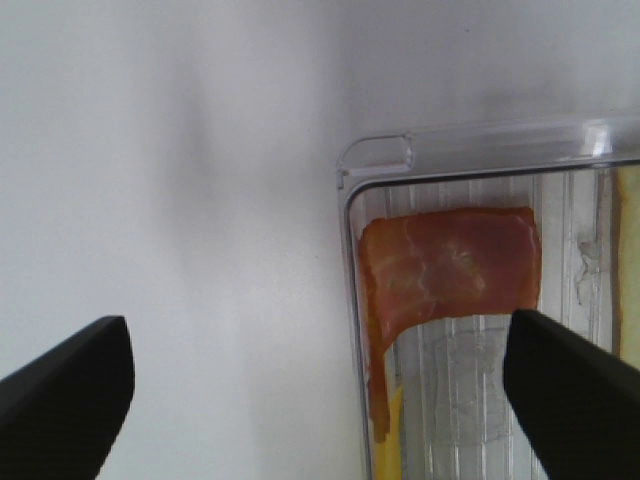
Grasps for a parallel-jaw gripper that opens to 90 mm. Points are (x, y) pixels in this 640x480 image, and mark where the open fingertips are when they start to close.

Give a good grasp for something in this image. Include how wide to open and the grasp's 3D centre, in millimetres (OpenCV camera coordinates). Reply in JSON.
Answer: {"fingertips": [[525, 204], [527, 131]], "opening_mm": 26, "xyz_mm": [75, -18, 179]}

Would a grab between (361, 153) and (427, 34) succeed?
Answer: No

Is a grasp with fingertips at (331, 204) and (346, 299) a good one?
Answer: No

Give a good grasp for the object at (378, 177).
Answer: [[371, 130], [372, 221]]

